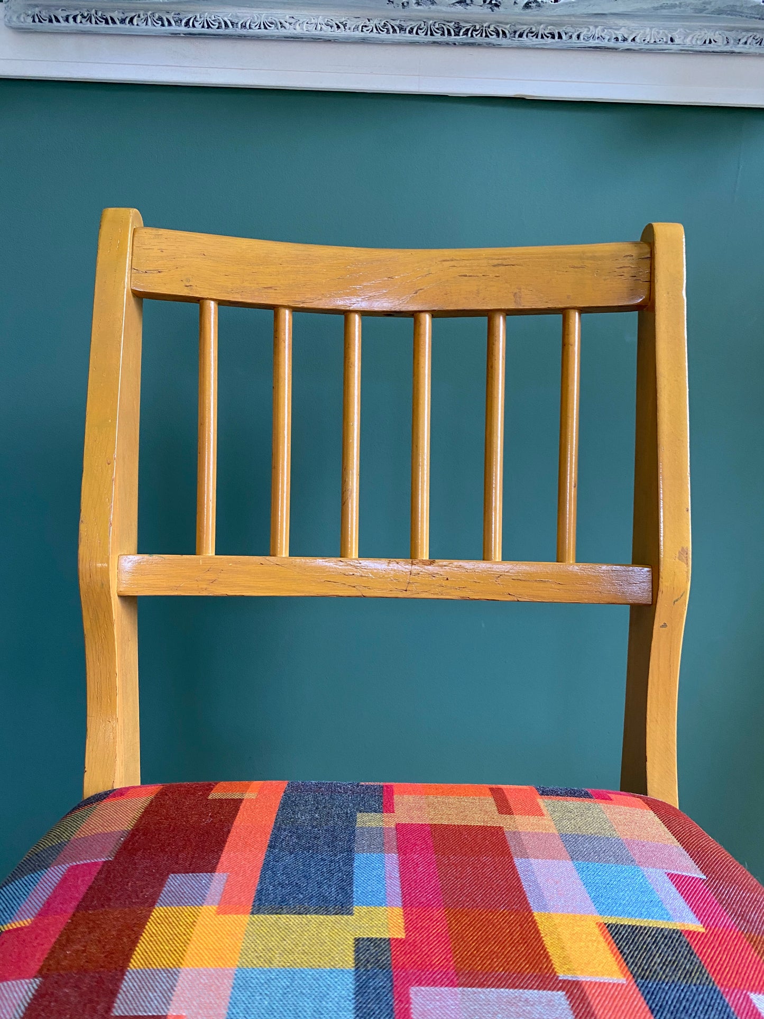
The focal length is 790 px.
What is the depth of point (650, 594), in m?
0.526
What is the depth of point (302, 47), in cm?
76.2
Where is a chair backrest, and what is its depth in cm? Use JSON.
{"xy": [352, 576], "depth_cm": 53.5}
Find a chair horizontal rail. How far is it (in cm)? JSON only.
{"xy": [386, 580], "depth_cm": 53.5}
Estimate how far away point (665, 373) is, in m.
0.526
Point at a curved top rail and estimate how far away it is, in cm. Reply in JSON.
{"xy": [391, 276], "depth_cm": 55.5}
